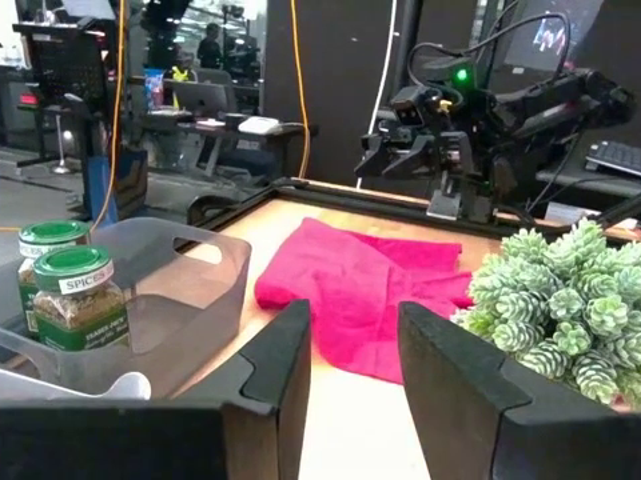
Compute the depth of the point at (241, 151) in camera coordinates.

323cm

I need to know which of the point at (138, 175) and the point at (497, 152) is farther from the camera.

the point at (138, 175)

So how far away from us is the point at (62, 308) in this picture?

25cm

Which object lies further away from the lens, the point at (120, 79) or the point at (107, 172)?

the point at (107, 172)

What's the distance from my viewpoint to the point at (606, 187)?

95cm

